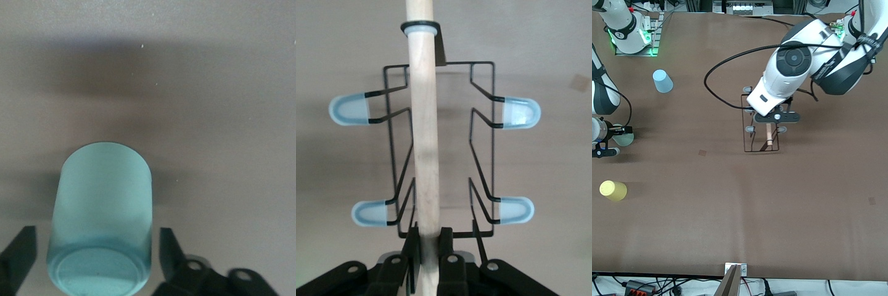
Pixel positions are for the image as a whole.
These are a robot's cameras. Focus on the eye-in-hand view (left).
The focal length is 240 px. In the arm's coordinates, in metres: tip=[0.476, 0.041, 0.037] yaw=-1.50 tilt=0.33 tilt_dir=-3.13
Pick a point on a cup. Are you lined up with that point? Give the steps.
Cup: at (102, 209)
Going straight down, the gripper lands at: (100, 235)
Error right in the image ≈ 0.005 m
Error up in the image ≈ 0.042 m
Image right, in the arm's axes = (cos(yaw), sin(yaw)) = (cos(-1.50), sin(-1.50)) = (0.071, -0.997)
Image up, in the arm's axes = (-sin(yaw), cos(yaw)) = (0.997, 0.071)
Move = error right * image right + error up * image up = 0.005 * (0.071, -0.997) + 0.042 * (0.997, 0.071) = (0.042, -0.002) m
Target = tip + move = (0.476, 0.041) + (0.042, -0.002) = (0.518, 0.039) m
Distance to move = sqrt(0.042^2 + (-0.002)^2) = 0.042 m
Lined up (within 0.02 m)? 0.042 >= 0.02, so no
